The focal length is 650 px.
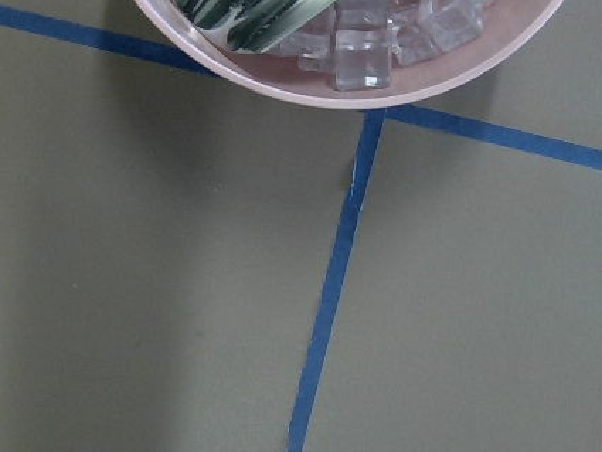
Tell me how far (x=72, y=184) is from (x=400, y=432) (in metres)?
0.219

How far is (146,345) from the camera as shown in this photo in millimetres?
348

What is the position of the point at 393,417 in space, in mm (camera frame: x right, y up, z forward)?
(50, -103, 357)

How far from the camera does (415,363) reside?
35.5 centimetres

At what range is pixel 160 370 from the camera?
34.9 centimetres

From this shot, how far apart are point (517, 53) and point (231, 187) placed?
165 mm

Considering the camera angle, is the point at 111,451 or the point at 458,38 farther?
the point at 111,451

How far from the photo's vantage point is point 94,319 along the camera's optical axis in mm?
345

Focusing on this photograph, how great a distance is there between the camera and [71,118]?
0.336 meters

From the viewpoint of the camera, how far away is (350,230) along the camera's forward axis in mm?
347

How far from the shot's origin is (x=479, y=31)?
0.939ft

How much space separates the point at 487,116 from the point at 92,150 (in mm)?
207

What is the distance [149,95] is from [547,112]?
8.21 inches

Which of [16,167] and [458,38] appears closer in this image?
[458,38]

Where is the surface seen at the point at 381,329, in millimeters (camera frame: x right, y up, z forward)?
(43, -55, 352)

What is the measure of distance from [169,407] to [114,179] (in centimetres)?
12.5

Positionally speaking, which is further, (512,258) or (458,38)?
(512,258)

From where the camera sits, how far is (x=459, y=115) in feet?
1.130

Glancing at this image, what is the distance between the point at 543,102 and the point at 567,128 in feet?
0.061

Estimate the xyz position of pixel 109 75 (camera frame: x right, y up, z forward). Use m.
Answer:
(-0.099, 0.078, 0.335)

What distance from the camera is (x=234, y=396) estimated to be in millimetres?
352
